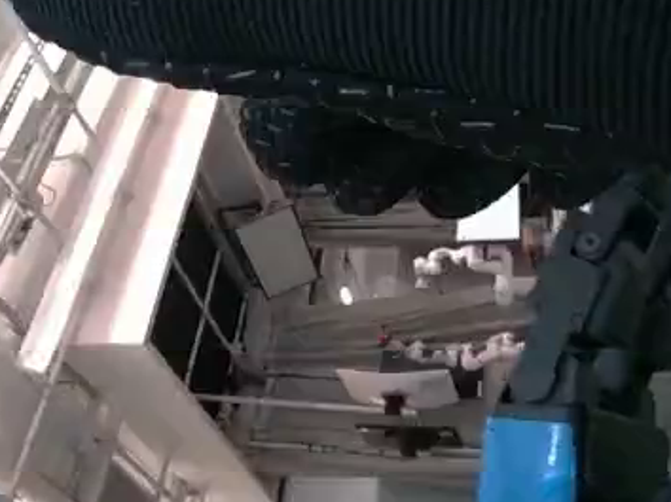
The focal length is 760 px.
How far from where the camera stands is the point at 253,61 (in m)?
0.079

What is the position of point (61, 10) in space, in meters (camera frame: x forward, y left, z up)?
(0.086, 0.030, 0.026)

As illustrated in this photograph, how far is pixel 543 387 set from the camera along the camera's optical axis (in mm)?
197

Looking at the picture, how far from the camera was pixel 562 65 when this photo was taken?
66 mm

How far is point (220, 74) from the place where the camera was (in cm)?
8.2

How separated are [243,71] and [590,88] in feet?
0.115

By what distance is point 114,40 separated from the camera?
8.5 centimetres

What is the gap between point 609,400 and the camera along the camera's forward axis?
0.639ft

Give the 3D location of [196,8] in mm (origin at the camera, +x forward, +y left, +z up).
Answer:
(79, 14, 24)

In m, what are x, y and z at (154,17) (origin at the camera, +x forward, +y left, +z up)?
(0.082, 0.019, 0.024)

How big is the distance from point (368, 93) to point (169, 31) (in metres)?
0.022

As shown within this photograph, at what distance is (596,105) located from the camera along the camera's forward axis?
0.066 meters

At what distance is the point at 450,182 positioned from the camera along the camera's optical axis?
0.474 ft

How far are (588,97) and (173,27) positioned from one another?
0.043 meters

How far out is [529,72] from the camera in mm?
67
